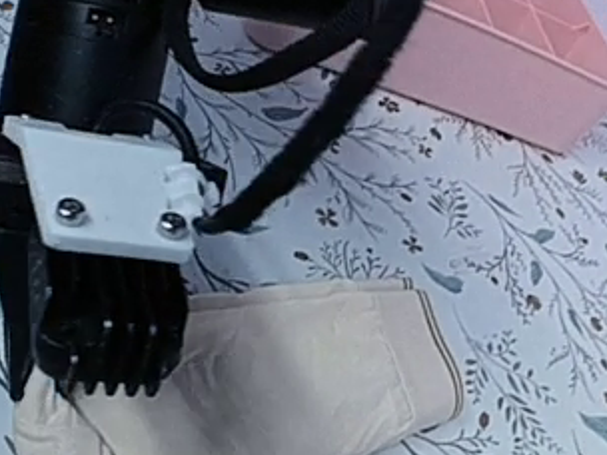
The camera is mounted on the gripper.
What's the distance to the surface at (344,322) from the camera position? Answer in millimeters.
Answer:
Depth: 315 millimeters.
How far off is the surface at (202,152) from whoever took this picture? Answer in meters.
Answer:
Looks like 0.379 meters.
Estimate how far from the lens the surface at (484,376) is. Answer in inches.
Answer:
Maybe 13.9 inches.
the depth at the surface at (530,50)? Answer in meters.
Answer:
I'd estimate 0.446 meters.
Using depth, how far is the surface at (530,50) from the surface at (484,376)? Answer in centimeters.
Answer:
Around 23.1 centimeters, point to point.
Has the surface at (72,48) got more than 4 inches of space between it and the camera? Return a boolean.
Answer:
True
